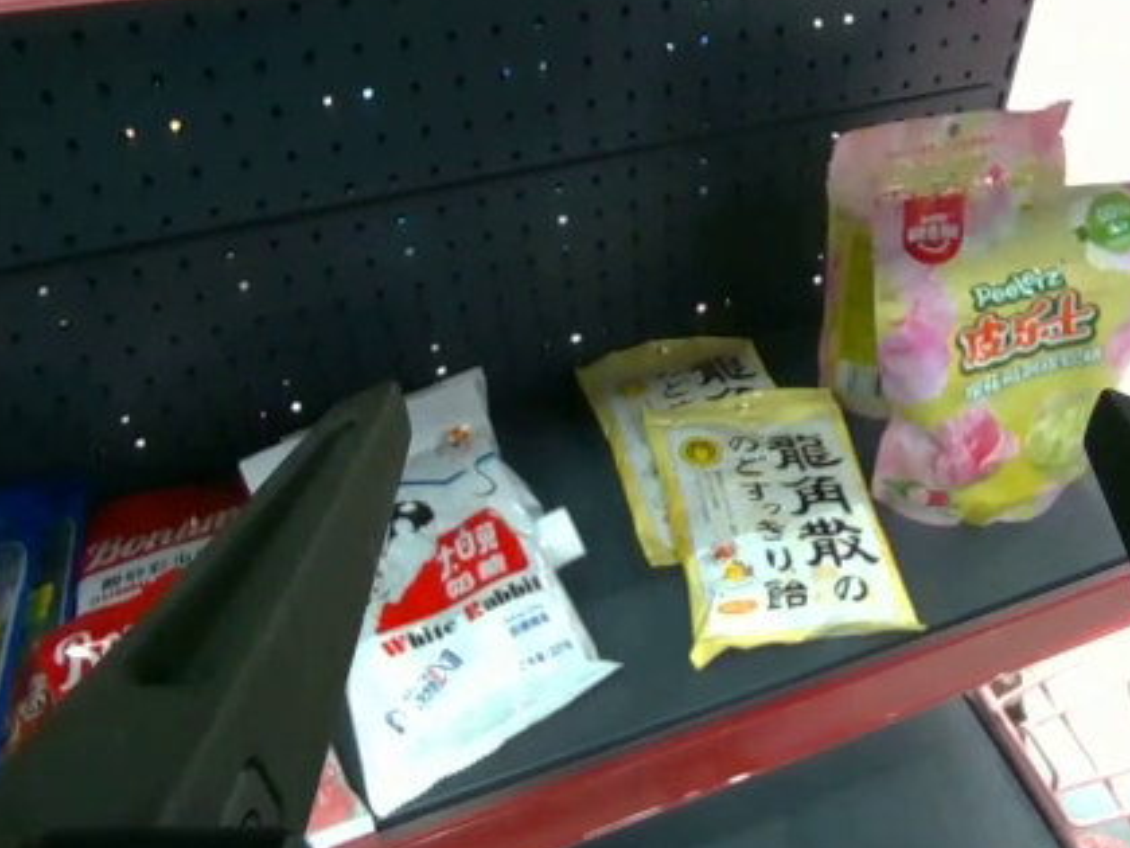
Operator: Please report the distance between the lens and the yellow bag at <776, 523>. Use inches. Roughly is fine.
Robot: Looks like 21 in.
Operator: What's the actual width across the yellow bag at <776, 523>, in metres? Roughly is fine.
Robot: roughly 0.12 m
